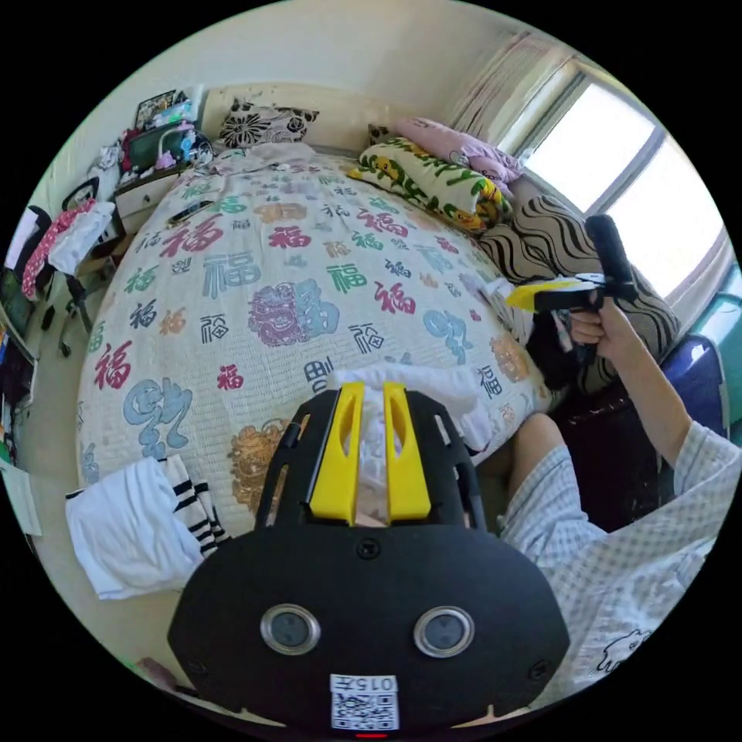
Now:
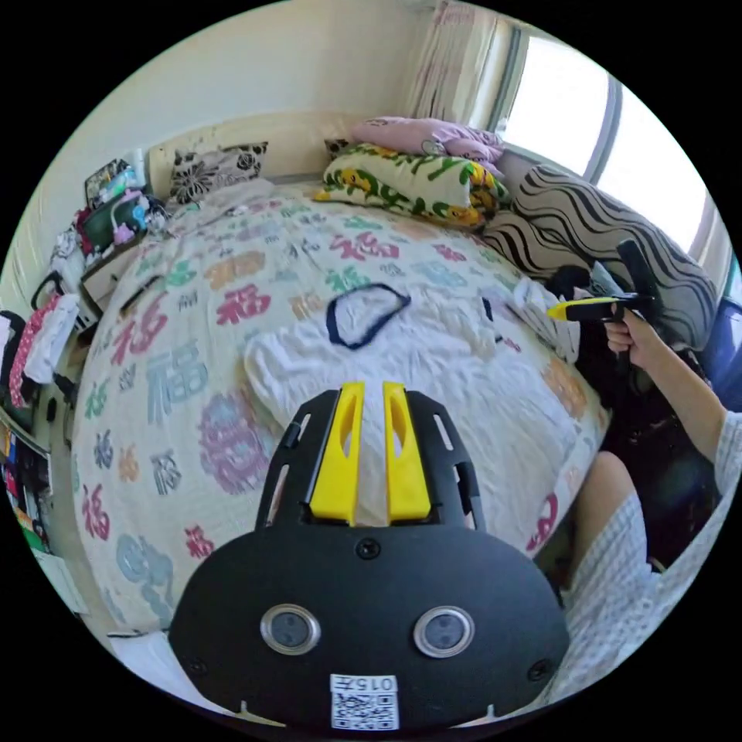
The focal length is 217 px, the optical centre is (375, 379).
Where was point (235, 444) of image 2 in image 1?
[278, 317]
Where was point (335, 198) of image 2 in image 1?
[366, 178]
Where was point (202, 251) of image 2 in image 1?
[250, 192]
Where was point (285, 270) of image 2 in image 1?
[322, 223]
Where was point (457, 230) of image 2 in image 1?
[459, 231]
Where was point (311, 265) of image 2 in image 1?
[342, 225]
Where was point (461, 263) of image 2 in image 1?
[453, 254]
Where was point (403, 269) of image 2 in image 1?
[408, 245]
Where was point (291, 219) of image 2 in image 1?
[328, 186]
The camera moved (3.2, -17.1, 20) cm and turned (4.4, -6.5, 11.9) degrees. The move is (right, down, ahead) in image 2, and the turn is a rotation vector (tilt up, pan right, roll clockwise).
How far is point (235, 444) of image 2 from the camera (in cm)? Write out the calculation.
In image 1: (278, 317)
Lens distortion: too large to triangulate
Estimated depth ≈ 29.9 cm
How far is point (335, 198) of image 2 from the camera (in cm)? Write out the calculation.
In image 1: (366, 178)
Lens distortion: too large to triangulate
Estimated depth ≈ 95.1 cm
